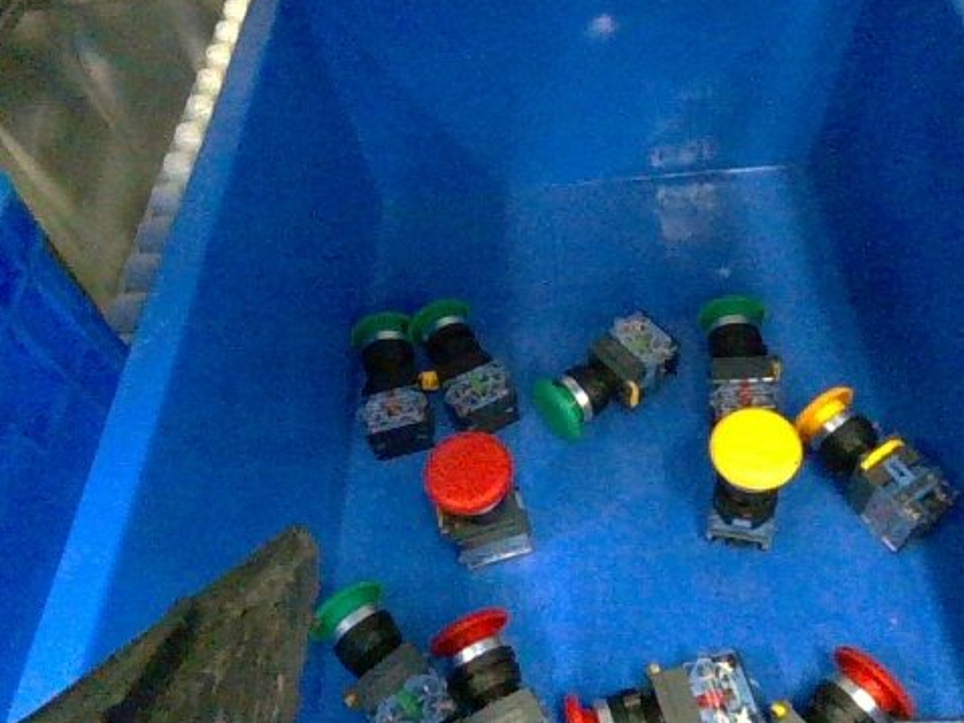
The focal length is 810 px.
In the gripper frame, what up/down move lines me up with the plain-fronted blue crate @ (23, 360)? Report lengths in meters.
Down 0.102 meters.
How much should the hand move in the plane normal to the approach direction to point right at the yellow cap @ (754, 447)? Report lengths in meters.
Right 0.075 meters, then down 0.135 meters.
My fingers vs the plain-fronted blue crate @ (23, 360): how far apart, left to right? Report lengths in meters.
Left 0.254 meters.
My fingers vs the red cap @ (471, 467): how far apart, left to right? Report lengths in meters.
Left 0.052 meters.
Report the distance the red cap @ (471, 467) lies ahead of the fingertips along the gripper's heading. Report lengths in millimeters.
~223 millimeters.
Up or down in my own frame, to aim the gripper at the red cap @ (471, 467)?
Down.
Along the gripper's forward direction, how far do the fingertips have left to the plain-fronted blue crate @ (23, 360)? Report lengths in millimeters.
~240 millimeters.
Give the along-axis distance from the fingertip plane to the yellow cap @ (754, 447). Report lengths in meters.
~0.219 meters.
